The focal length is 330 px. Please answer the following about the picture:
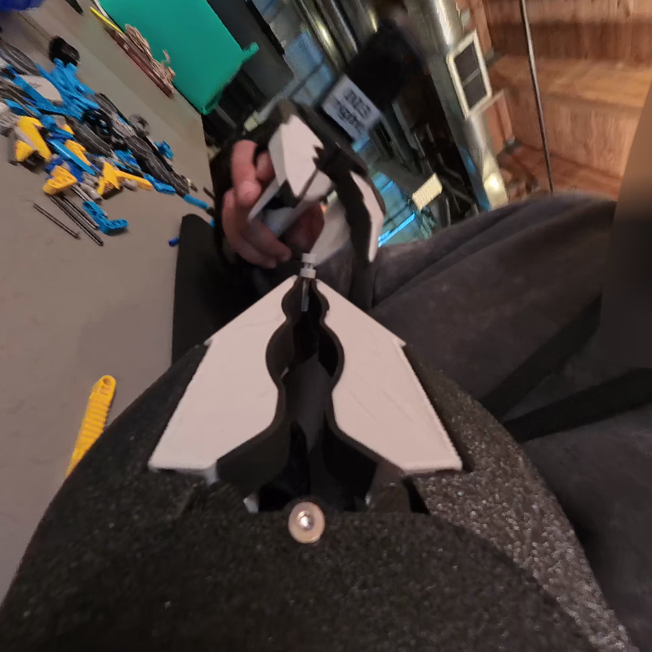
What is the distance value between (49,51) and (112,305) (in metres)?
0.42

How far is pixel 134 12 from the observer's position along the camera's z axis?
93.3 cm

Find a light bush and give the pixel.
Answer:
[308,264]

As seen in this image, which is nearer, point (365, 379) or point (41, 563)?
point (41, 563)

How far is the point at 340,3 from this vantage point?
15.399 feet

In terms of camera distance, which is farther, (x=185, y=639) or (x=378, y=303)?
(x=378, y=303)

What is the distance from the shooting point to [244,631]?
0.04 m

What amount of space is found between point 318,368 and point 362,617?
0.861 feet

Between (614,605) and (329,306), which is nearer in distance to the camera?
(329,306)

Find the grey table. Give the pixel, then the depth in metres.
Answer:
(6,322), 0.154 metres

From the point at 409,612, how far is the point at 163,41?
1.46 metres

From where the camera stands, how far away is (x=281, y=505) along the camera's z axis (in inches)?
8.17

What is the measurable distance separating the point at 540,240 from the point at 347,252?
191 mm

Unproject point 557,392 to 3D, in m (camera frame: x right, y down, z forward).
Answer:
(0.164, 0.046, 0.242)

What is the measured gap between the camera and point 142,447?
66 millimetres

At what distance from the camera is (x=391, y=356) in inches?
3.63

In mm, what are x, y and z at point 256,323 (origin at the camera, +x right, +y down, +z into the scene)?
(-22, -1, 102)

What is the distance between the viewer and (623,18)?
8.219 feet

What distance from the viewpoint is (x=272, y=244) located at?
0.26 meters
